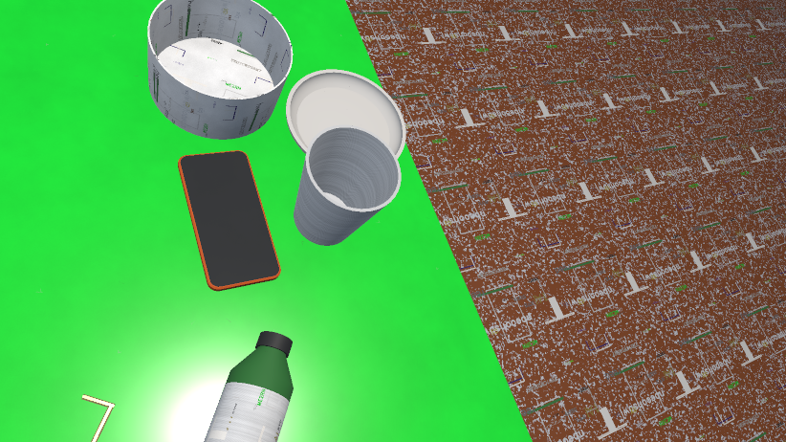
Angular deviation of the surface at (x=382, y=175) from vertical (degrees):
8
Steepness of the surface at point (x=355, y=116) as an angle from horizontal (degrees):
0
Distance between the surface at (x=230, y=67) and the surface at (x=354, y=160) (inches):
7.6
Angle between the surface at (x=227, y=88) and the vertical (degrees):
90
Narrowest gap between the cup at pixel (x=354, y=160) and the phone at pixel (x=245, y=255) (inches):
1.1
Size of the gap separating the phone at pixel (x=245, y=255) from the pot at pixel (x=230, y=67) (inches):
0.7
